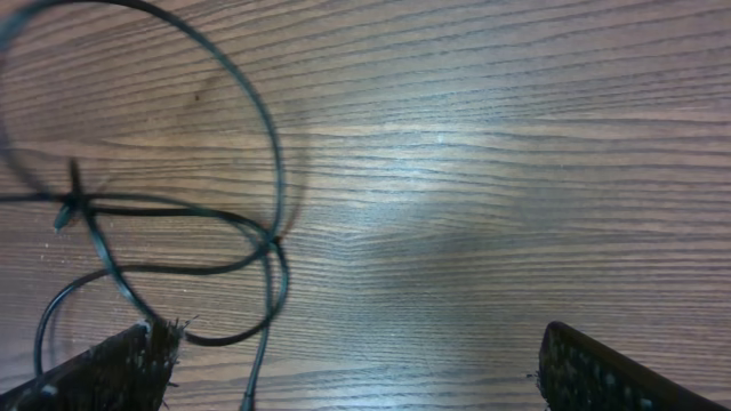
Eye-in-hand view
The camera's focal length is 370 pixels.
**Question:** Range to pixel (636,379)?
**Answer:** 6.4 cm

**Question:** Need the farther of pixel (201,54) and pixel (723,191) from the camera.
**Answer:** pixel (201,54)

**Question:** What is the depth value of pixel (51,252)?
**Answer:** 29.9 cm

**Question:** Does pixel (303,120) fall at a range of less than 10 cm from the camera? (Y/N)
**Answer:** N

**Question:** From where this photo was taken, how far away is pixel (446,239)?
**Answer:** 24.2 cm

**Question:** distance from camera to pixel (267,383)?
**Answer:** 26.8 cm

